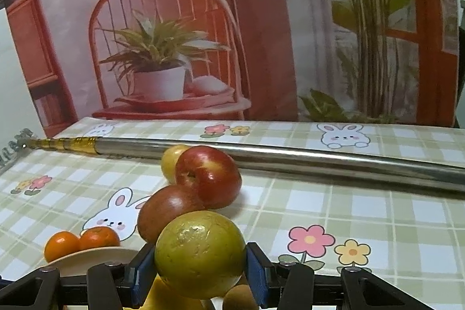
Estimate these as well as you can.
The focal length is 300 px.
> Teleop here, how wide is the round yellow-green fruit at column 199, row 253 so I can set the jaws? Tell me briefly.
Roughly 4.1 centimeters.
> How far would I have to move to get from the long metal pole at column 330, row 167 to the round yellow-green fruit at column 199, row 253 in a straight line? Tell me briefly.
Roughly 23.9 centimeters.
